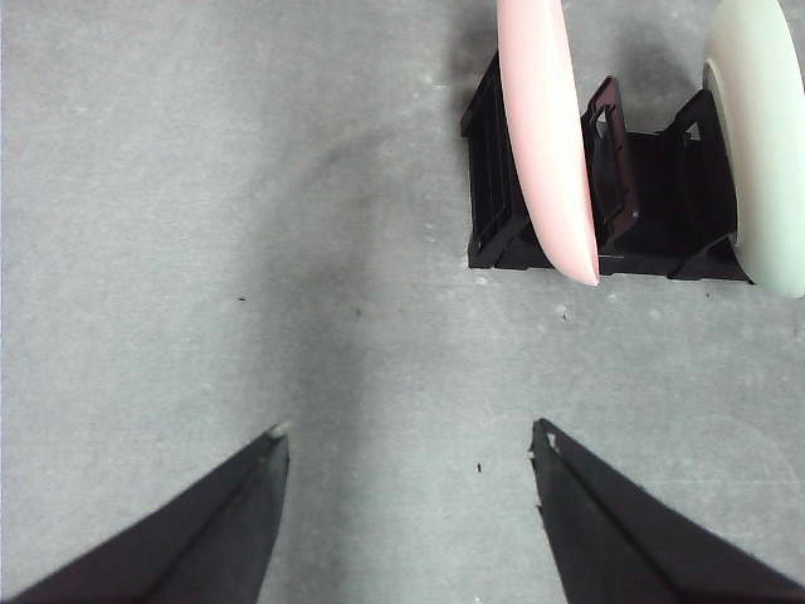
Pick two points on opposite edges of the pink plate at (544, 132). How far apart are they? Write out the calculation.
True size ≈ 3.4 cm
Opposite edges: (511, 147), (581, 137)
Apparent size = sqrt((581 - 511)^2 + (147 - 137)^2) = 71 px
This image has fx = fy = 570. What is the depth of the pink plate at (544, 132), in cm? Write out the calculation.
Distance = focal length * true size / apparent size = 570 * 3.4 / 71 = 27.3 cm
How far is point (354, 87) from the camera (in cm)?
42.3
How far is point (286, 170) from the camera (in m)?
0.390
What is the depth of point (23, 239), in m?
0.338
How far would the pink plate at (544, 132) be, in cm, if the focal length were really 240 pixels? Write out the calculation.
Distance = focal length * true size / apparent size = 240 * 3.4 / 71 = 11.5 cm
